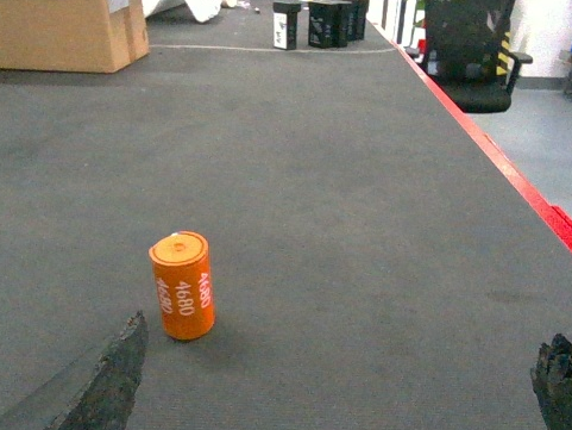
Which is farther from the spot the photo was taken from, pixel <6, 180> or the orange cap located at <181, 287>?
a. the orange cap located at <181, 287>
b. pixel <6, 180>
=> b.
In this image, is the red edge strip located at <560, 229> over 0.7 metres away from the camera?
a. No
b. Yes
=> a.
